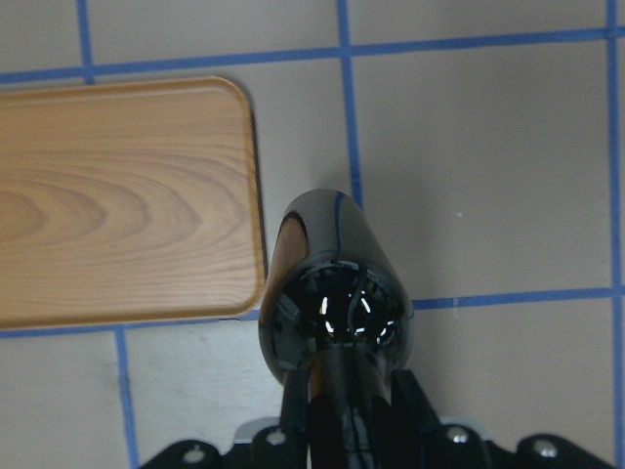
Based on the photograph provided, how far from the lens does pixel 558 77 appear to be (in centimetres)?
41.6

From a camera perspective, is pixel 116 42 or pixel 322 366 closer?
pixel 322 366

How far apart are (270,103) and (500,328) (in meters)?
0.307

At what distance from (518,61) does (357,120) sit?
0.514 ft

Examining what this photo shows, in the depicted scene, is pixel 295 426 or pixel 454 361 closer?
pixel 295 426

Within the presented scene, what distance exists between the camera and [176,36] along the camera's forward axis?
41.9 centimetres

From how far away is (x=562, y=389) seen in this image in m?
0.440

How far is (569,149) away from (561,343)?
18.6 centimetres

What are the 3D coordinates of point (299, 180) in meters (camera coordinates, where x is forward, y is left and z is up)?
(0.427, 0.017, 0.051)

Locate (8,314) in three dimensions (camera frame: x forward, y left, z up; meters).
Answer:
(0.440, 0.302, -0.079)

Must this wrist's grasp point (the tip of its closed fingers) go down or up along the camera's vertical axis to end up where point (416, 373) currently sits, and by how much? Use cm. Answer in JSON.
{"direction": "down", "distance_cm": 7.8}

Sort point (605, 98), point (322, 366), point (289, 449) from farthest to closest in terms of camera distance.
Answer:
point (605, 98) > point (322, 366) > point (289, 449)

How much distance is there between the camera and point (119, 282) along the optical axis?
17.18 inches

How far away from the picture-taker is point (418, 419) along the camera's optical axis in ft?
0.412

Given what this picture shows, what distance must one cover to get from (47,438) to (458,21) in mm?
569

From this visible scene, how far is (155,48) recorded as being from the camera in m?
0.420

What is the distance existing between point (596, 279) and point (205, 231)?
37.6cm

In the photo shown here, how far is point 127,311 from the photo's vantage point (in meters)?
0.439

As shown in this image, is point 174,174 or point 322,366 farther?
point 174,174

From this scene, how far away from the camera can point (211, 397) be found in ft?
1.464

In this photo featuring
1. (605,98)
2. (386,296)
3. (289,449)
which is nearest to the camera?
(289,449)

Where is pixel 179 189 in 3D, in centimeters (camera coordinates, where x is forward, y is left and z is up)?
(42.8, 13.0, 4.2)

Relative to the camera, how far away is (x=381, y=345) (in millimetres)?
187

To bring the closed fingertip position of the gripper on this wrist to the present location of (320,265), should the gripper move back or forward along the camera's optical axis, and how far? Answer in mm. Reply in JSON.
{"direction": "forward", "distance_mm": 35}

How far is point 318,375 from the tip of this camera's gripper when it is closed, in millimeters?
14

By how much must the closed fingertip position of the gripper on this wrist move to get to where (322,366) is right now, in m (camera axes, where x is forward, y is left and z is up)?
(0.005, 0.010, 0.010)

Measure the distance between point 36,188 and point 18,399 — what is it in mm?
213
